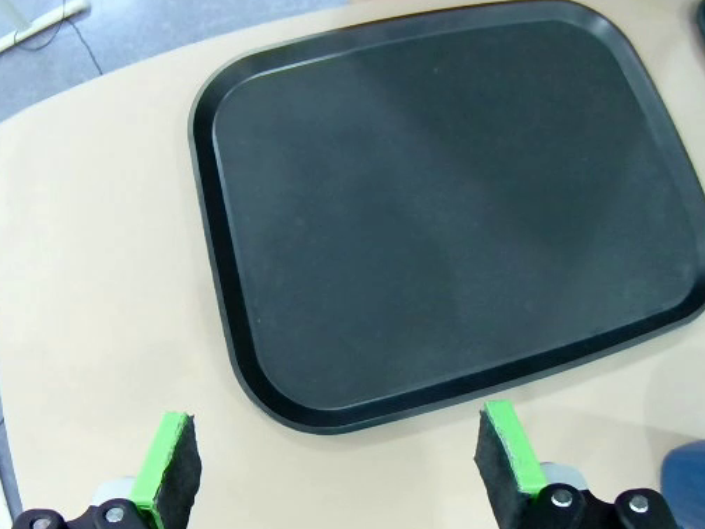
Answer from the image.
Do you think the surface at (72,59) or the surface at (305,452) is closer to the camera?
the surface at (305,452)
please estimate depth for the surface at (369,505)
approximately 11.0 inches
What distance is the surface at (77,263) from the camera at?
approximately 12.7 inches
The surface at (369,505) is how far from the surface at (72,59)?
approximately 67.7 inches
How far off is the surface at (174,251) from whoever took this picture?
approximately 12.7 inches
Calculate the distance from the surface at (658,114) to the surface at (174,251).
approximately 14.4 inches
How far into the scene is the surface at (277,346), counting from the camera?
approximately 11.9 inches
distance camera the surface at (658,114)
approximately 12.8 inches
